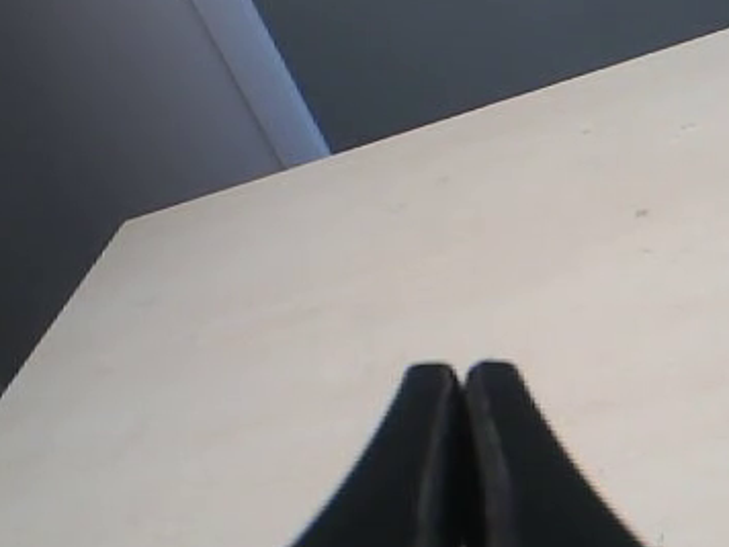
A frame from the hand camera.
Operator: How far from the camera would you say the surface at column 228, row 369 is (cm)?
Robot: 56.1 cm
Operator: Estimate the camera's range to the surface at column 97, row 474. I need it in cm.
Robot: 53.2 cm
Operator: How far is the surface at column 705, row 158 from me, looking through this camera (cm)?
Robot: 52.9 cm
